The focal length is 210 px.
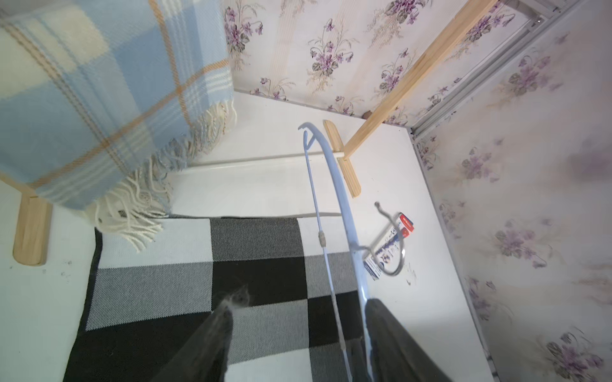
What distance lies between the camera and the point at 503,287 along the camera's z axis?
55.7cm

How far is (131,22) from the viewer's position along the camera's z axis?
0.187m

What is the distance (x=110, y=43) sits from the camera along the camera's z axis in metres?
0.179

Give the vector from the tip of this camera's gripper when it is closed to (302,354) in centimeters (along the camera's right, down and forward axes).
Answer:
(0.1, 21.6, 27.1)

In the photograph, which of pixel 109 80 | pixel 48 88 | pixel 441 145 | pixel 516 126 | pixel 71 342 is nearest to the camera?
pixel 48 88

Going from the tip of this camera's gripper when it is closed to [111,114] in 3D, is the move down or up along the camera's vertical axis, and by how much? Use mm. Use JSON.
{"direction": "up", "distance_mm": 118}

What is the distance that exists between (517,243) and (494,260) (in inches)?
2.81

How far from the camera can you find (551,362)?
0.472m

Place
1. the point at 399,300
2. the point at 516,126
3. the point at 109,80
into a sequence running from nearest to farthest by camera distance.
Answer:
the point at 109,80, the point at 399,300, the point at 516,126

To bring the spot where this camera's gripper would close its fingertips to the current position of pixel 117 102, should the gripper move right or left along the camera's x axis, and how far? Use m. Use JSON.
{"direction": "left", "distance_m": 0.180}

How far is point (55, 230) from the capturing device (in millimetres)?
326

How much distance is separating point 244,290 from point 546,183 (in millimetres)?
703

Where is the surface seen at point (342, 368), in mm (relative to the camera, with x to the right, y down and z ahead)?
(71, 299, 379)

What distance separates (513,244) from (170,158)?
2.602 feet

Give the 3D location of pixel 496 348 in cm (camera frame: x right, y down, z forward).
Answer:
(50.8, 39.3, 55.9)

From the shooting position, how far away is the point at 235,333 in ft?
1.132

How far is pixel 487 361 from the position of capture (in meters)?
0.499

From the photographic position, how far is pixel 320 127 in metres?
0.613

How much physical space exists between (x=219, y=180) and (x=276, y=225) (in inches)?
5.83

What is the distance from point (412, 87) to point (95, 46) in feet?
1.376

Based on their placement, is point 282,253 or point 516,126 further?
point 516,126

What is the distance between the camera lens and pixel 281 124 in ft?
1.853

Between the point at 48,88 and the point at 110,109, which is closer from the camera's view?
the point at 48,88

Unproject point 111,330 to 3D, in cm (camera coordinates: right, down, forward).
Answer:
(-26.6, 18.5, 29.7)

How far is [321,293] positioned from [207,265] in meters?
0.217

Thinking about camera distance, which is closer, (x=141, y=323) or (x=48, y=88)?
(x=48, y=88)

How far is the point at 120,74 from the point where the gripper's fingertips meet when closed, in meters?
0.247
